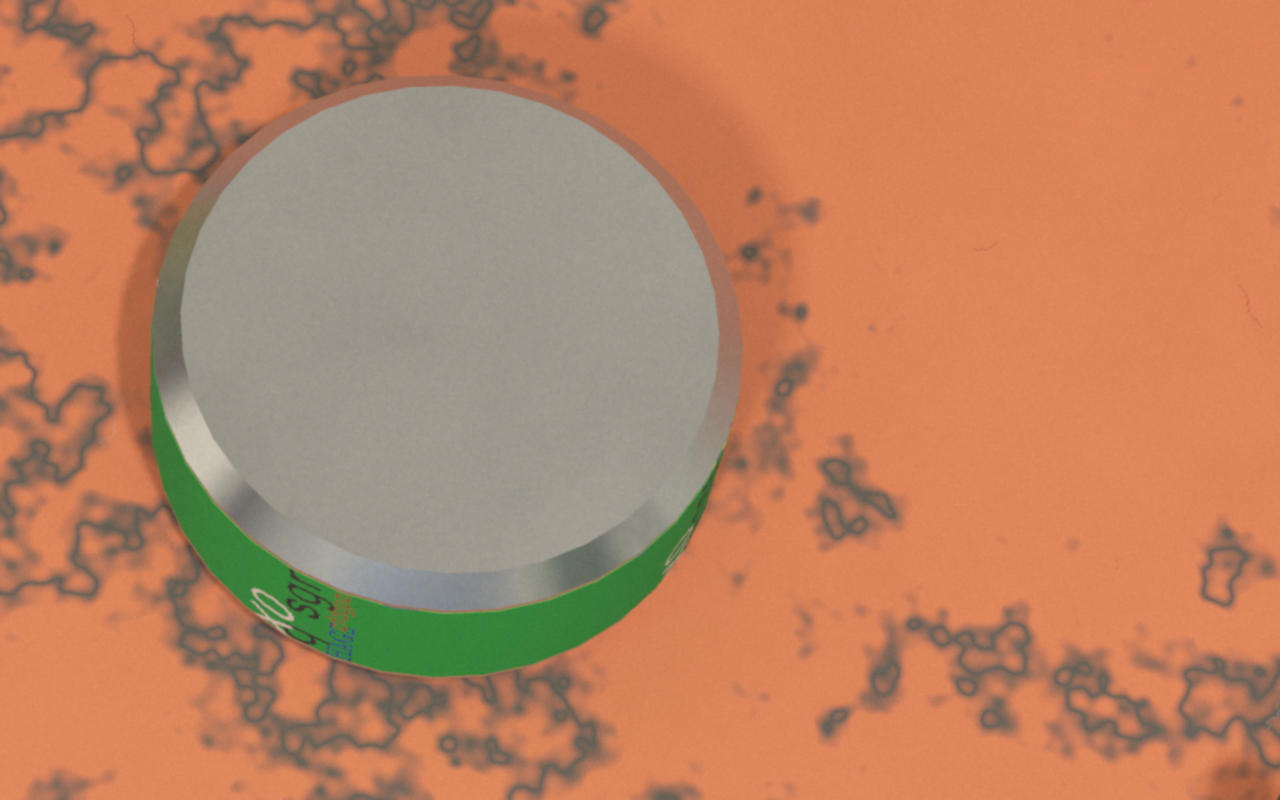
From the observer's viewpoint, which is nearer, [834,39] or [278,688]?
[278,688]

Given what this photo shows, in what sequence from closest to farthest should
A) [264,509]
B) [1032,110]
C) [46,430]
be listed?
[264,509] < [46,430] < [1032,110]

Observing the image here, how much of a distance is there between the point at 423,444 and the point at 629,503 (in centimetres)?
3.0

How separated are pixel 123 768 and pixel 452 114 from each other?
106 millimetres

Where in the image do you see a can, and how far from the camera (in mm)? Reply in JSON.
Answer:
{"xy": [442, 375], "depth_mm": 596}

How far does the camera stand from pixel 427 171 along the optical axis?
61.0 centimetres

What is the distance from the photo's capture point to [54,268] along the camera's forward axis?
0.635m

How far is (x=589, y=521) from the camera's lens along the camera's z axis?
0.590 meters

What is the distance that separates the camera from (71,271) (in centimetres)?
63.5

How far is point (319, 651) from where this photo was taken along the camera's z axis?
2.001 feet

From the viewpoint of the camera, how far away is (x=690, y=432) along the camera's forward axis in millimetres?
597

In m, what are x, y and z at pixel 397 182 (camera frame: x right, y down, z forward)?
(-0.035, -0.031, 0.608)

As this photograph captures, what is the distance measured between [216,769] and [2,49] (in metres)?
0.122

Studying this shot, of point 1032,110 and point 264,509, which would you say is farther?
point 1032,110

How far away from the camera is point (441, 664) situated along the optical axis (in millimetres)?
605

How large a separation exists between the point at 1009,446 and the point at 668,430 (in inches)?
2.69

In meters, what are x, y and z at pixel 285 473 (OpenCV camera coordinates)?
(-0.050, 0.010, 0.588)

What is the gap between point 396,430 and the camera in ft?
1.943
